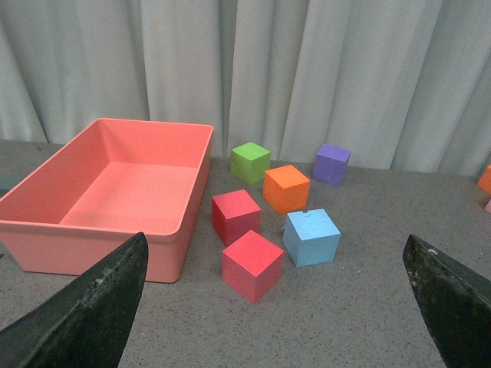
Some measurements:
Do you know how wide the red cube at x=253, y=260 is? Give it in centimetres. Digits only.
8.3
